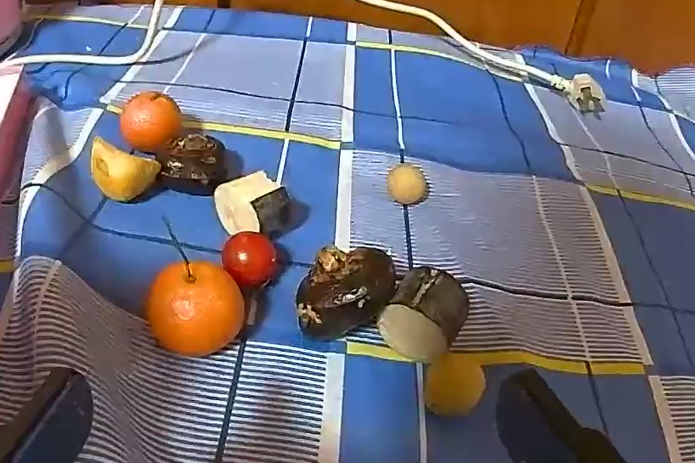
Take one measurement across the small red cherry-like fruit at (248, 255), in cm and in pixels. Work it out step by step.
Actual span ≈ 2.7 cm
Opposite edges: (232, 236), (269, 280)
Span in the image = √((269 - 232)² + (280 - 236)²) = 57 px
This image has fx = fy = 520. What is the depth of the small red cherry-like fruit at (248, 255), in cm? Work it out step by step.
Depth = focal length × actual span / span in the image = 520 × 2.7 / 57 = 24.6 cm
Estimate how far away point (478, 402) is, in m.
0.210
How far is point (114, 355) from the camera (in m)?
0.203
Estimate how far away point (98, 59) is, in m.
0.397
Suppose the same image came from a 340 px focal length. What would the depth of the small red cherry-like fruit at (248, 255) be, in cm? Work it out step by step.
Depth = focal length × actual span / span in the image = 340 × 2.7 / 57 = 16.1 cm
